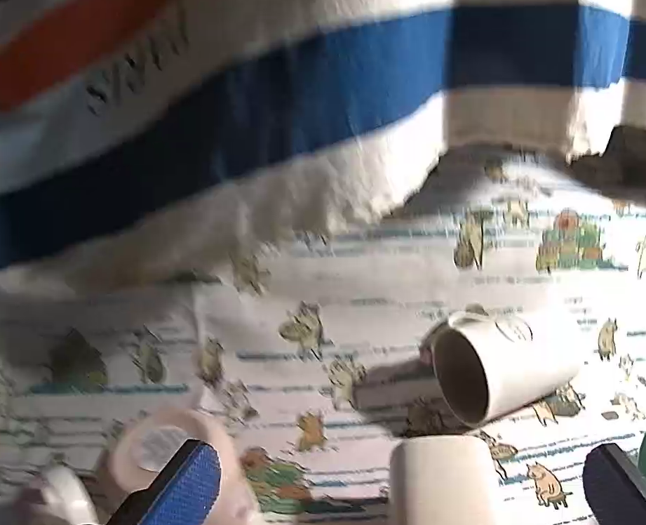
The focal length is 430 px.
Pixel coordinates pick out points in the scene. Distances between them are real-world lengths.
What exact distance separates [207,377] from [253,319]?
0.071 metres

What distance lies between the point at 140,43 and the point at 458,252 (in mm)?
307

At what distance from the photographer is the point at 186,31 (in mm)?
227

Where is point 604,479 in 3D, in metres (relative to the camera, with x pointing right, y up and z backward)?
(0.068, -0.052, -0.079)

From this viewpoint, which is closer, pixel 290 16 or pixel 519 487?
pixel 290 16

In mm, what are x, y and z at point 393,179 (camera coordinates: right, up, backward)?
(40, 49, -246)

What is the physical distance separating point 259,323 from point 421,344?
147 mm

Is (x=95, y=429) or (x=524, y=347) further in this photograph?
(x=95, y=429)

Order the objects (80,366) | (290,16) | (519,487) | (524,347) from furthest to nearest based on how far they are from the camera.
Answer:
(80,366)
(524,347)
(519,487)
(290,16)

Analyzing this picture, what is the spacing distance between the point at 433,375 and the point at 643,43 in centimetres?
38.1

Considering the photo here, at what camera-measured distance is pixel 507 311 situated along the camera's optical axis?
372 millimetres

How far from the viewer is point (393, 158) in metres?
0.241

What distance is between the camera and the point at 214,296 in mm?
372

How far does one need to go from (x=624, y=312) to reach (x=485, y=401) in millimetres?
191

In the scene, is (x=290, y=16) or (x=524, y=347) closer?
(x=290, y=16)

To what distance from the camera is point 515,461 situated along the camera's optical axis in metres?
0.274

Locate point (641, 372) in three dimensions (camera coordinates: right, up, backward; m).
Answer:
(0.329, -0.107, -0.348)

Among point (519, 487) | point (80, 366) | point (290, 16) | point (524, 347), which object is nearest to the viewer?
point (290, 16)

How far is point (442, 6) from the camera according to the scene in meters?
0.239

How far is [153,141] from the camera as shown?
25.7cm

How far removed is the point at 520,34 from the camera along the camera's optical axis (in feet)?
0.793

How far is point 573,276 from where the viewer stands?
357mm

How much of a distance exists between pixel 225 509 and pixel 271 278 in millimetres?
203
